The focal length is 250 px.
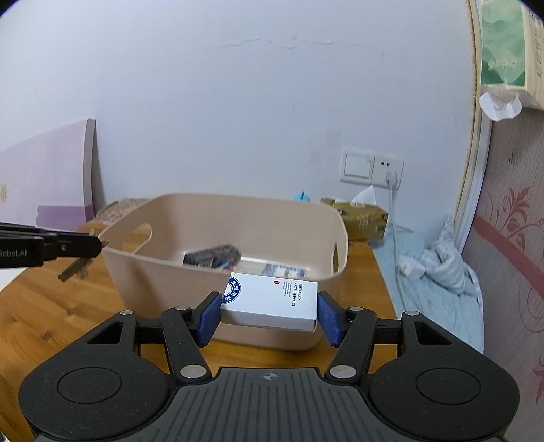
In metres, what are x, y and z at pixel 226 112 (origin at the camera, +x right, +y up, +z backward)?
(-0.116, 0.337, -0.605)

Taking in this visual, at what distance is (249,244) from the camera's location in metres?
0.426

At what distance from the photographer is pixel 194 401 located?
46mm

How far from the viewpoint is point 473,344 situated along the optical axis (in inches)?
13.96

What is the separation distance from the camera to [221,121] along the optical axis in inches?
24.35

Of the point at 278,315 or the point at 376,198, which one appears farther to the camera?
the point at 376,198

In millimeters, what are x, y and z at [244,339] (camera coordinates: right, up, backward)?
(-29, -111, -267)

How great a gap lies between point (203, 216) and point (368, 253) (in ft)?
1.065

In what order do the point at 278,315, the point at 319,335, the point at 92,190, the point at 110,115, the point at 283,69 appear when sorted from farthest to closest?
the point at 92,190 → the point at 110,115 → the point at 283,69 → the point at 319,335 → the point at 278,315

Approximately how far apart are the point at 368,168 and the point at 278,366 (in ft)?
1.807

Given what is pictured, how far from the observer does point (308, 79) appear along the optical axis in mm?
541

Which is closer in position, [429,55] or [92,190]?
[429,55]

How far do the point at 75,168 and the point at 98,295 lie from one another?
57.8 centimetres

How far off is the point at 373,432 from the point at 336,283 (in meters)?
0.192

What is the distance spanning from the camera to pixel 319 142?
24.21 inches

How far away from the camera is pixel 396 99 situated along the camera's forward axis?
52.6 cm

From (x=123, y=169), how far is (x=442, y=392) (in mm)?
895

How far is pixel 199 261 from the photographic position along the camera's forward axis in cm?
34.4

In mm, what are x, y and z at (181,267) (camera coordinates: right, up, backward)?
(-80, -25, -217)

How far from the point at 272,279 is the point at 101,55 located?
36.46 inches

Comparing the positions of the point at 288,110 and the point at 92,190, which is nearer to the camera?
the point at 288,110

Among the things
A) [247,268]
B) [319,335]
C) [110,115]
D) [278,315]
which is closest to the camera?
[278,315]

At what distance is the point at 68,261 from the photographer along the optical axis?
41.0 centimetres
